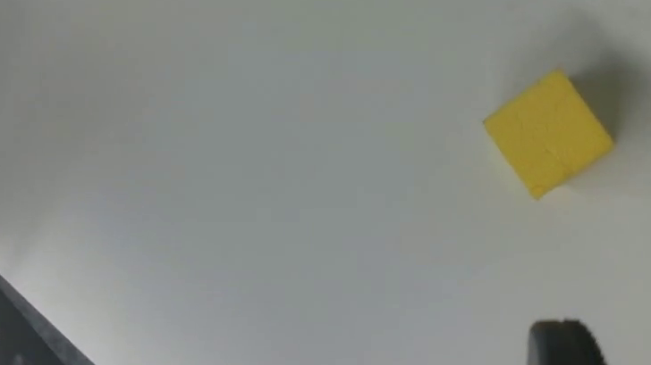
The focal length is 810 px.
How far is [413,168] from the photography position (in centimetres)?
34.3

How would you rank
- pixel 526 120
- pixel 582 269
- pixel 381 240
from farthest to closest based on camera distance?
pixel 381 240, pixel 582 269, pixel 526 120

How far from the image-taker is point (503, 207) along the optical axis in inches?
13.00

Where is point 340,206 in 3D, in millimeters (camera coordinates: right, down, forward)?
(6, 11, 353)

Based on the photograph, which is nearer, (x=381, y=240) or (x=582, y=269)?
(x=582, y=269)

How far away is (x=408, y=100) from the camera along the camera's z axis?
0.345 metres

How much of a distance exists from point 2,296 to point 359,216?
0.651ft

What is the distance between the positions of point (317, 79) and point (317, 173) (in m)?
0.042

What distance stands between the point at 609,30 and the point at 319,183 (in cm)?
13.6

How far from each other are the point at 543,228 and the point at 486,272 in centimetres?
3.0

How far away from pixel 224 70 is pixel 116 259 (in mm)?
103

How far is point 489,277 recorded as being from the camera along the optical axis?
1.086 feet

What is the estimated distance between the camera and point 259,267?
36.5cm

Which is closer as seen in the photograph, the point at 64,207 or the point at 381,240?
the point at 381,240

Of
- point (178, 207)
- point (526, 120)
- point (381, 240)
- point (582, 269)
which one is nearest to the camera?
point (526, 120)

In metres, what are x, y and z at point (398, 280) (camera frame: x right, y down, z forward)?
(0.031, 0.042, 0.344)

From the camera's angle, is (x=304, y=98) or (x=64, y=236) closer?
(x=304, y=98)

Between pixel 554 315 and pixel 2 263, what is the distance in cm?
26.6

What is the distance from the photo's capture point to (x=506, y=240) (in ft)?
1.080

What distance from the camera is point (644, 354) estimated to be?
31.1 cm

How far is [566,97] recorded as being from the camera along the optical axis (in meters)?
0.289

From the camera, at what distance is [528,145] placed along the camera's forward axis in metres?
0.293

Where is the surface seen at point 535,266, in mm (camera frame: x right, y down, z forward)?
(85, 34, 325)
